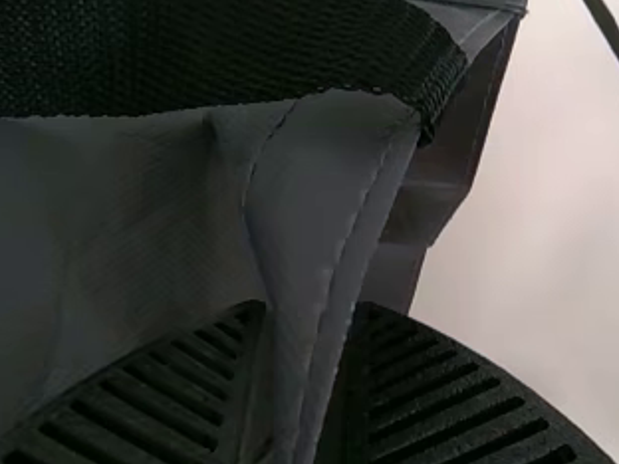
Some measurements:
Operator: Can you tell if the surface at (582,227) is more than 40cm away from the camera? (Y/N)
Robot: Y.
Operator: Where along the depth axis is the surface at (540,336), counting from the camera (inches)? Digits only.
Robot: 17.2
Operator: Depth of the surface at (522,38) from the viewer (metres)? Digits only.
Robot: 0.511
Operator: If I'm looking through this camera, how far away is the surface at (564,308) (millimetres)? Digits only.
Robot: 449
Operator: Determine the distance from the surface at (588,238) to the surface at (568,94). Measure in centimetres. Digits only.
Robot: 10.2
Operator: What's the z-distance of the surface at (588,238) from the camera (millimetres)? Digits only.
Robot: 473
